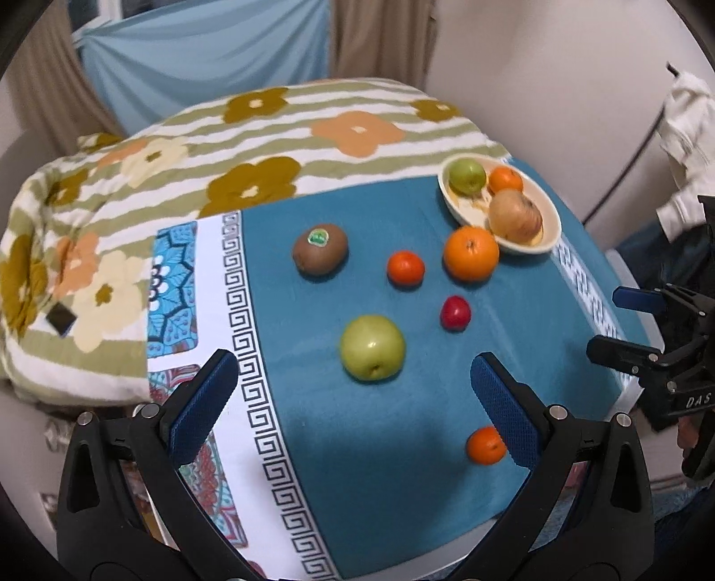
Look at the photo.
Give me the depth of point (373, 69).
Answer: Point (373, 69) sits about 1.183 meters away.
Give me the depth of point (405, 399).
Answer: Point (405, 399) sits about 0.222 meters away.
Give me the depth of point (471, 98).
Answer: Point (471, 98) sits about 1.005 meters away.
